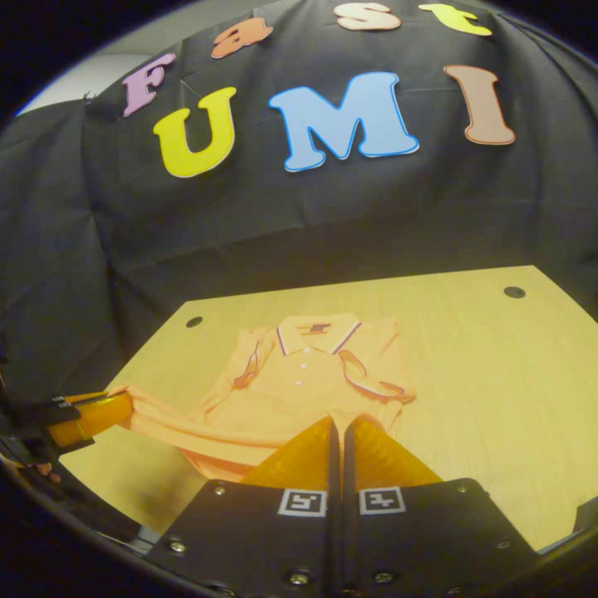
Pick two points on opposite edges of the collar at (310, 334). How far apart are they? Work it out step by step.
Actual span ≈ 15.2 cm
Edge pixels: (278, 335), (353, 333)
Span in pixels = √((353 - 278)² + (335 - 333)²) = 75 px
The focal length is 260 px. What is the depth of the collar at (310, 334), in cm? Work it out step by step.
Distance from the camera = focal length × actual span / span in pixels = 260 × 15.2 / 75 = 52.7 cm
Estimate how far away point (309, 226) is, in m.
0.68
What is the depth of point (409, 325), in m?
0.50
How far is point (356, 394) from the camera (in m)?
0.37
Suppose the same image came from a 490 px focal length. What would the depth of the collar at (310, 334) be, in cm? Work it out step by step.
Distance from the camera = focal length × actual span / span in pixels = 490 × 15.2 / 75 = 99.3 cm
